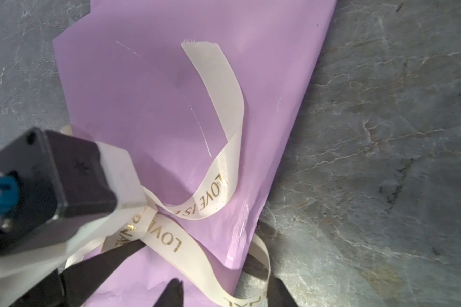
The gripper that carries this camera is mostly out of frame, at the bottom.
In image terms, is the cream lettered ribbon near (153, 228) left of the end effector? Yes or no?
yes
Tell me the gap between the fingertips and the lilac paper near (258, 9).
16.2 cm from the fingertips.
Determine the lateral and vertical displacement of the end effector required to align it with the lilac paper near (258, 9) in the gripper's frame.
You'd move 2.6 cm to the right and 10.3 cm up.
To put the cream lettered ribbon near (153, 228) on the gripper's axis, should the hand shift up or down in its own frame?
Go down.
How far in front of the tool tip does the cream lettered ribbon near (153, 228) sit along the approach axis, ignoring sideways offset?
That'd be 7.6 cm.
